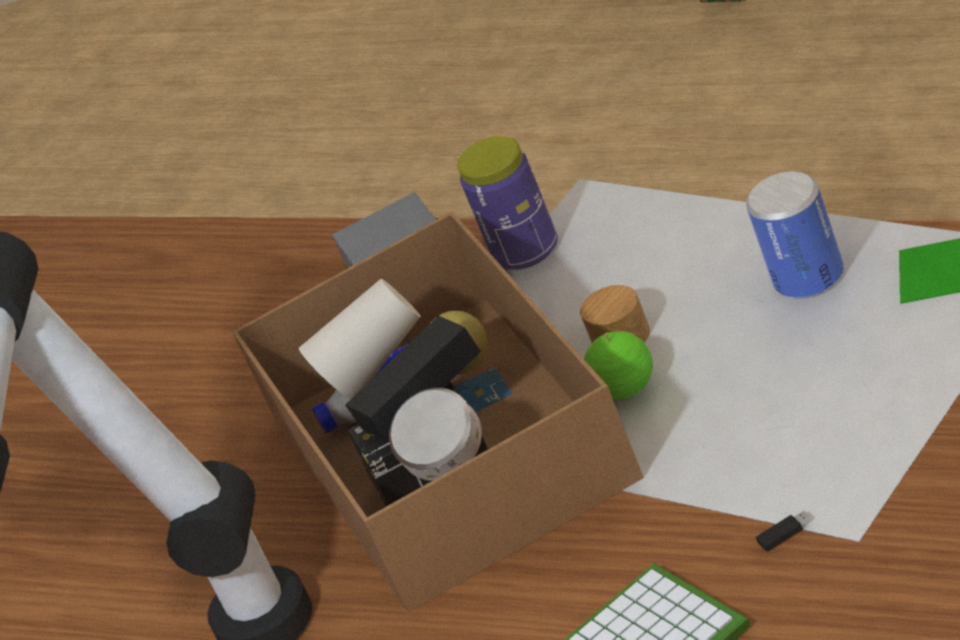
the can near [434, 433] to the plug near [782, 530] dist: 1 ft
